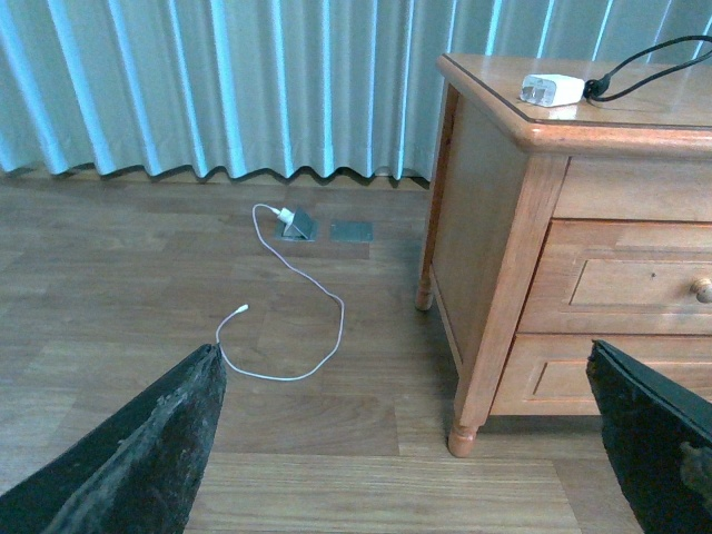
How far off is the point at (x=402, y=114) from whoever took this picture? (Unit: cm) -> roughly 145.8 centimeters
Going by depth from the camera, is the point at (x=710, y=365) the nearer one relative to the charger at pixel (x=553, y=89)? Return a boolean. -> false
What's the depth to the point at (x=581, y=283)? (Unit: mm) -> roughly 477 millimeters
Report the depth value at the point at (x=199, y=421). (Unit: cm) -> roughly 8.9 centimeters
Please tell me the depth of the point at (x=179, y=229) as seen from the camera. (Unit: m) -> roughly 1.273 meters
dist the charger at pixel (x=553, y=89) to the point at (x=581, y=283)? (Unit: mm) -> roughly 204 millimeters
